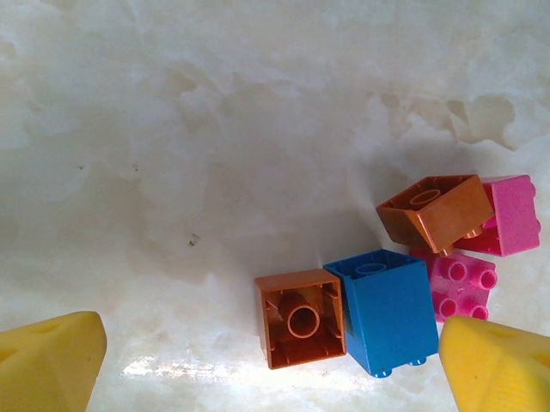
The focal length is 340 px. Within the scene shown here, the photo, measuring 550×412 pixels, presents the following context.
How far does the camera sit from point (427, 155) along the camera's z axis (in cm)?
16.5

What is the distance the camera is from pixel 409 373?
0.546 ft

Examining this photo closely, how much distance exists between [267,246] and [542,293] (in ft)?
0.507

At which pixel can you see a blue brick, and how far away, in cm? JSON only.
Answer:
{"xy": [384, 310], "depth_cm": 12.8}

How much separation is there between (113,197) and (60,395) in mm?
79

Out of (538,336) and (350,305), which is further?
(350,305)

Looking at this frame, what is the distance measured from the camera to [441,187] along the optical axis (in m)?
0.151

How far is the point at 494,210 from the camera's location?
0.452 ft

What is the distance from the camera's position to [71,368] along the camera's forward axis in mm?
80

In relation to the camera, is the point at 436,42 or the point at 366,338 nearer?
the point at 366,338

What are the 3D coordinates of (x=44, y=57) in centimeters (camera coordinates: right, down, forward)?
(-8.8, -5.9, 13.1)

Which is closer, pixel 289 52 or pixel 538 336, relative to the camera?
pixel 538 336

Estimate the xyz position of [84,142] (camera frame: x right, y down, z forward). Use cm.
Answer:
(-7.4, -2.7, 13.5)

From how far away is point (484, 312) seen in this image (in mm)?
147

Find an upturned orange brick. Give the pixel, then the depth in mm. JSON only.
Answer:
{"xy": [300, 318], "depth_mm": 139}

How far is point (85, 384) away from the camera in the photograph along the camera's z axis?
0.086 metres

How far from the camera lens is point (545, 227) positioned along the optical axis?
7.10 inches

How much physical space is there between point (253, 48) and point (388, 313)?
123 mm

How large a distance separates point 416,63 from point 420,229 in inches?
3.33
